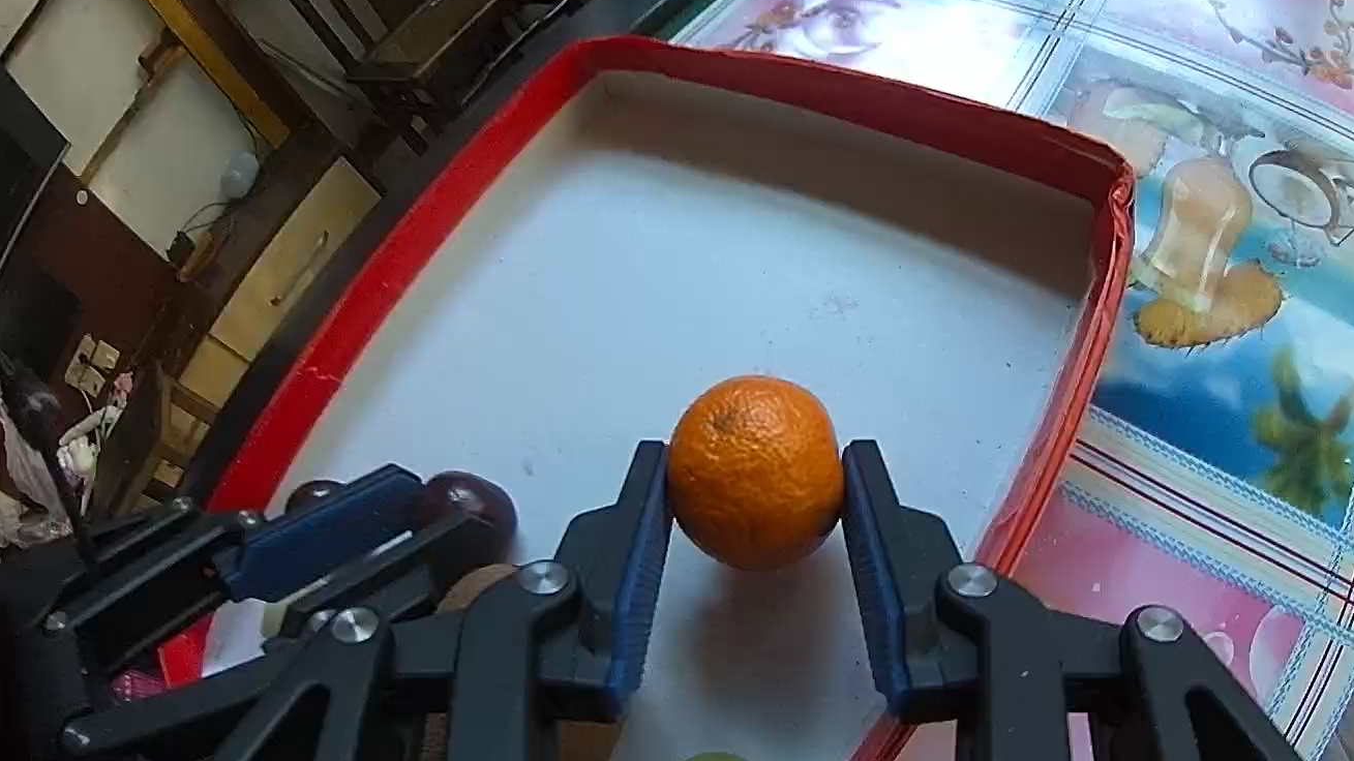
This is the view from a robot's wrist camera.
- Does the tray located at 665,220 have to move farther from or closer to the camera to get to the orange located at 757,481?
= closer
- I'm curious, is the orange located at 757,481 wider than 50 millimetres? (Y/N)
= N.
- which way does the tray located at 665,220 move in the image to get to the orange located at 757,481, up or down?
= down
